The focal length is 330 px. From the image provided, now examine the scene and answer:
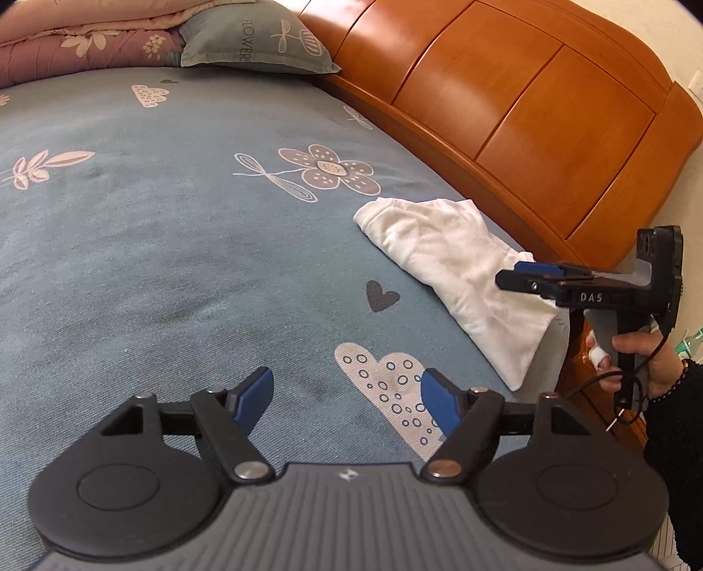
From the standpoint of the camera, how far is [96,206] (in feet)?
0.77

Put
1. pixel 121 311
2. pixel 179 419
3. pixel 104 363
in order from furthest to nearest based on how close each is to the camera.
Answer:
pixel 121 311 → pixel 104 363 → pixel 179 419

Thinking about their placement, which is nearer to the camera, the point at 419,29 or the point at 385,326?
the point at 385,326

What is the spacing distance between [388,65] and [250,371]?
81.1 centimetres

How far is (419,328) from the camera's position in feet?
1.02

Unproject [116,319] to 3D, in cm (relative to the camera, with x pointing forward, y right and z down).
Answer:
(18.6, -16.1, 1.6)

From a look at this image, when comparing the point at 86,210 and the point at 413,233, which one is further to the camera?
the point at 413,233

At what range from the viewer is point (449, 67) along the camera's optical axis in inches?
23.41

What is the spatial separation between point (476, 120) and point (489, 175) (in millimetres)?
130

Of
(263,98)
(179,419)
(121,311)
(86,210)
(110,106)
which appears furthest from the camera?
(263,98)

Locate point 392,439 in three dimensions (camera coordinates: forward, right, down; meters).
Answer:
(0.225, 0.033, 0.105)

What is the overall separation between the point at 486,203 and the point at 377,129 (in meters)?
0.32

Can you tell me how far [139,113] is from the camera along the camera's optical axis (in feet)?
1.19

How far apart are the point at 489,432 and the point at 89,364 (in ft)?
0.71

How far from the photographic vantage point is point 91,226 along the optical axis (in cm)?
21.9

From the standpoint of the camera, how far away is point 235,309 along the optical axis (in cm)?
23.7

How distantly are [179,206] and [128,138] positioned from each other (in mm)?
170

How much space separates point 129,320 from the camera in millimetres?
191

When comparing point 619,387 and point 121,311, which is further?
point 619,387

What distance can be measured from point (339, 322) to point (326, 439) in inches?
4.04

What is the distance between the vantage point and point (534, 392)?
1.070 ft

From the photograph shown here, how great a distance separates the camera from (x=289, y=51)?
0.65 metres

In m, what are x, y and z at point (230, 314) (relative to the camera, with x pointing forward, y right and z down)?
(0.233, -0.088, 0.013)
